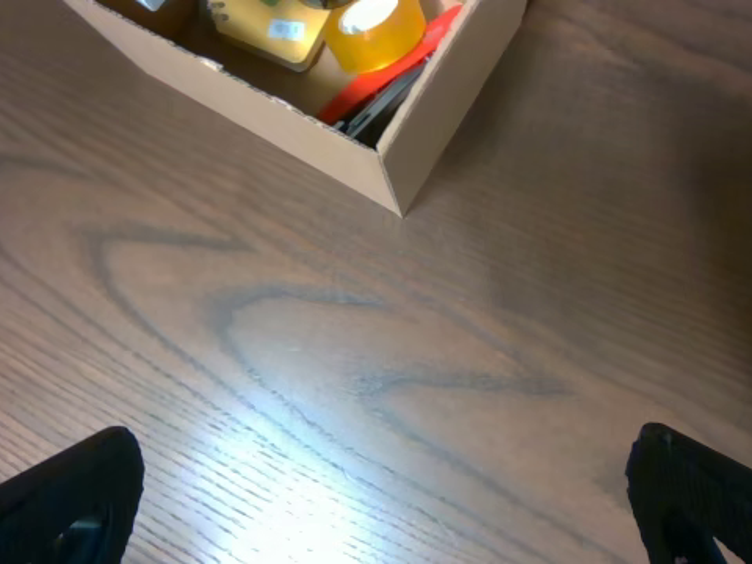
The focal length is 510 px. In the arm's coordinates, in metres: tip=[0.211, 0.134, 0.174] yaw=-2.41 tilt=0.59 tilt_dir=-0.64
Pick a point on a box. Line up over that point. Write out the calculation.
Box: pixel (384, 171)
Where the gripper would land: (423, 394)
Error right in the picture ≈ -0.011 m
Error up in the picture ≈ 0.094 m
Picture right, in the arm's axes = (cos(yaw), sin(yaw)) = (cos(-2.41), sin(-2.41)) = (-0.744, -0.668)
Picture up, in the arm's axes = (-sin(yaw), cos(yaw)) = (0.668, -0.744)
Move = error right × picture right + error up × picture up = -0.011 × (-0.744, -0.668) + 0.094 × (0.668, -0.744) = (0.071, -0.063) m
Target = tip + move = (0.211, 0.134) + (0.071, -0.063) = (0.282, 0.071) m
Length of the move = √(0.071² + (-0.063)²) = 0.095 m
Already lined up (within 0.02 m)? 0.095 ≥ 0.02, so no
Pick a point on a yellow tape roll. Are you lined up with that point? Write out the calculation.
Yellow tape roll: pixel (376, 25)
Where the gripper would land: (423, 394)
Error right in the picture ≈ -0.020 m
Error up in the picture ≈ 0.186 m
Picture right, in the arm's axes = (cos(yaw), sin(yaw)) = (cos(-2.41), sin(-2.41)) = (-0.744, -0.668)
Picture up, in the arm's axes = (-sin(yaw), cos(yaw)) = (0.668, -0.744)
Move = error right × picture right + error up × picture up = -0.020 × (-0.744, -0.668) + 0.186 × (0.668, -0.744) = (0.139, -0.125) m
Target = tip + move = (0.211, 0.134) + (0.139, -0.125) = (0.350, 0.009) m
Length of the move = √(0.139² + (-0.125)²) = 0.187 m
Lined up (within 0.02 m)? 0.187 ≥ 0.02, so no
